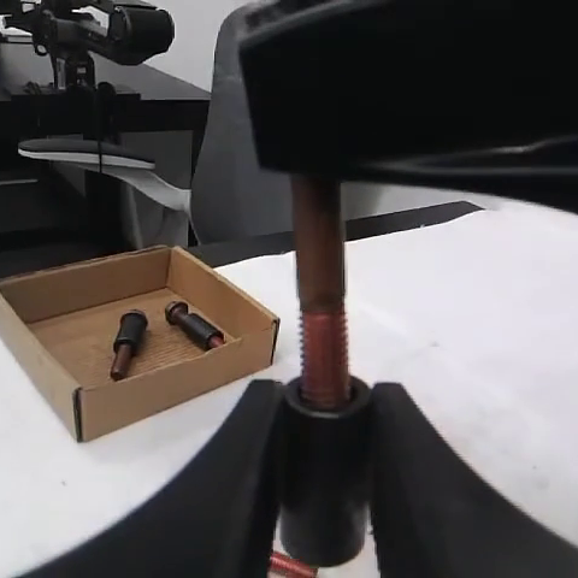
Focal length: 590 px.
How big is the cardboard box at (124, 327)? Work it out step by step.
True size ≈ 15.6 cm
Edges: (24, 368), (231, 284)
Apparent size = √((231 - 24)² + (368 - 284)²) = 223 px
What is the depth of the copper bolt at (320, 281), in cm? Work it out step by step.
True size ≈ 4.1 cm
Edges: (316, 178), (327, 409)
Apparent size = √((327 - 316)² + (409 - 178)²) = 231 px
Depth = focal length · true size / apparent size = 590 · 4.1 / 231 = 10.5 cm
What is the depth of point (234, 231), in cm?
114.1
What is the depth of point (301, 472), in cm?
10.6
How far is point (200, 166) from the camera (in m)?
1.24
